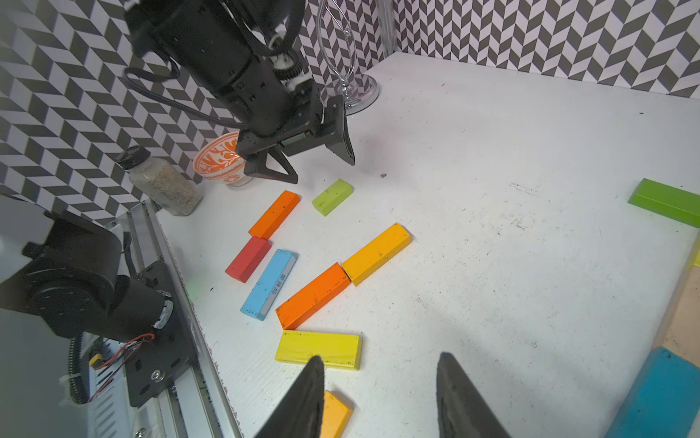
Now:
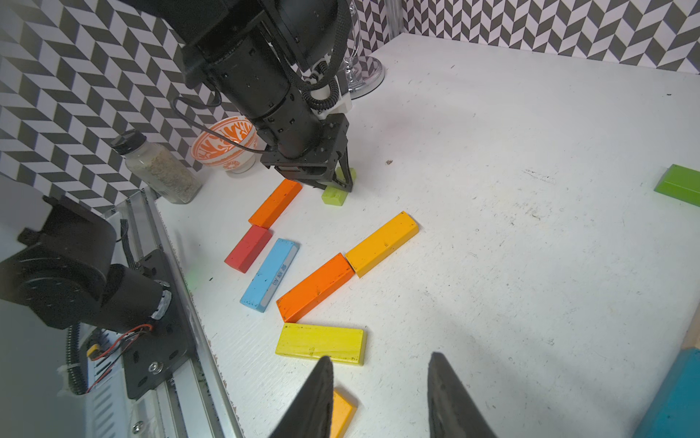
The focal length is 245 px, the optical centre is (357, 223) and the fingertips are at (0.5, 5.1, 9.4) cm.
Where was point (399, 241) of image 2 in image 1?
[393, 251]
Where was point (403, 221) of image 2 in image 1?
[396, 232]
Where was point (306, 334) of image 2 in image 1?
[304, 341]
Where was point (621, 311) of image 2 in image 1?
[598, 315]
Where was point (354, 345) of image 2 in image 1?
[350, 351]
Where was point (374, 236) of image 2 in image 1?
[369, 247]
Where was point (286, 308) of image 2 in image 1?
[285, 316]
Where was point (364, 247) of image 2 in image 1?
[360, 256]
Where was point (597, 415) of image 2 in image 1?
[576, 412]
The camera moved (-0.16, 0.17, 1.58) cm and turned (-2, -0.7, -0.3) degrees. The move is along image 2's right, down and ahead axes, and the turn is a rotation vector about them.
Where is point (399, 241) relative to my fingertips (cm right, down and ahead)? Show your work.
In image 1: (393, 251)
Lens distortion: small
Corrected for the turn = (393, 251) rotated by (2, 0.7, 0.3) degrees = (396, 243)
Parallax in x = 396 - 399 = -3 px, too small to triangulate
Estimated depth ≈ 28.0 cm
Right of the camera ≈ 4.8 cm
Down from the camera ≈ 1.9 cm
Offset = (right, down, depth) - fingertips = (4.8, 1.9, 28.0) - (0.5, 5.1, 9.4) = (4.3, -3.2, 18.6) cm
Between the fingers? no
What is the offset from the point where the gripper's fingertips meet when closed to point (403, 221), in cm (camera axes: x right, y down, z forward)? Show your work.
In image 1: (396, 232)
Lens distortion: small
Corrected for the turn = (396, 232) rotated by (2, 0.7, 0.3) degrees = (399, 224)
Parallax in x = 399 - 403 = -4 px, too small to triangulate
Estimated depth ≈ 28.9 cm
Right of the camera = (x - centre x) · depth / focal length = (403 - 357) · 28.9 / 245 = 5.4 cm
Down from the camera = (y - centre y) · depth / focal length = (221 - 223) · 28.9 / 245 = -0.2 cm
Offset = (right, down, depth) - fingertips = (5.4, -0.2, 28.9) - (0.5, 5.1, 9.4) = (4.9, -5.3, 19.5) cm
Between the fingers? no
